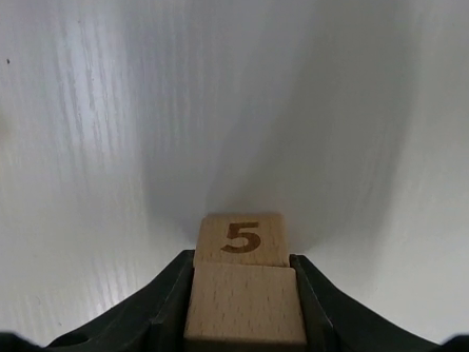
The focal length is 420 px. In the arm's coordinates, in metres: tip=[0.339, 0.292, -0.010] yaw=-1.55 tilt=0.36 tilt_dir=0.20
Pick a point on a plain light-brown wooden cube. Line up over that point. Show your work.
Plain light-brown wooden cube: at (245, 328)
Where the gripper would land: (241, 264)
Offset right in the picture: about 0.004 m
Offset up in the picture: about 0.016 m, ignoring height (the point only appears below the landing spot because of the viewpoint)
Picture right, in the arm's axes = (cos(yaw), sin(yaw)) = (cos(-1.55), sin(-1.55)) = (0.021, -1.000)
Picture up, in the arm's axes = (-sin(yaw), cos(yaw)) = (1.000, 0.021)
Move = offset right * picture right + offset up * picture up = 0.004 * (0.021, -1.000) + 0.016 * (1.000, 0.021) = (0.016, -0.004) m
New position = tip + move = (0.339, 0.292) + (0.016, -0.004) = (0.355, 0.288) m
Distance to move = sqrt(0.016^2 + (-0.004)^2) = 0.016 m
Already lined up (within 0.02 m)? 0.016 < 0.02, so yes
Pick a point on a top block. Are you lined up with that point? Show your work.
Top block: at (252, 240)
Where the gripper would land: (241, 264)
Offset right in the picture: about 0.004 m
Offset up in the picture: about 0.016 m
Picture right, in the arm's axes = (cos(yaw), sin(yaw)) = (cos(-1.55), sin(-1.55)) = (0.021, -1.000)
Picture up, in the arm's axes = (-sin(yaw), cos(yaw)) = (1.000, 0.021)
Move = offset right * picture right + offset up * picture up = 0.004 * (0.021, -1.000) + 0.016 * (1.000, 0.021) = (0.016, -0.004) m
New position = tip + move = (0.339, 0.292) + (0.016, -0.004) = (0.355, 0.288) m
Distance to move = sqrt(0.016^2 + (-0.004)^2) = 0.016 m
Lined up (within 0.02 m)? 0.016 < 0.02, so yes
